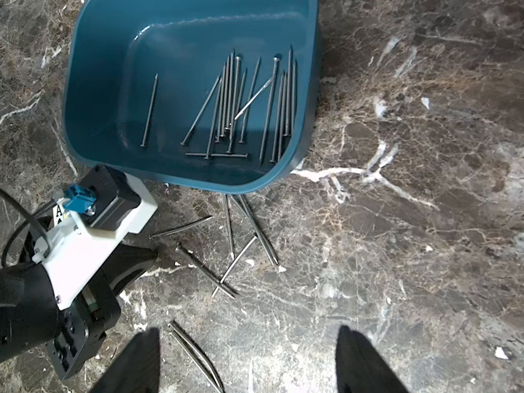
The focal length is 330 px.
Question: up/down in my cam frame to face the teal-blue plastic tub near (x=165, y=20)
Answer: up

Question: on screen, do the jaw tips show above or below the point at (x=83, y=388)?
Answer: Above.

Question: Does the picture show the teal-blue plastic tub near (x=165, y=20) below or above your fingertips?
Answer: Above.

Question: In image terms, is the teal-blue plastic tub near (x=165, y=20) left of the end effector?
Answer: Yes.

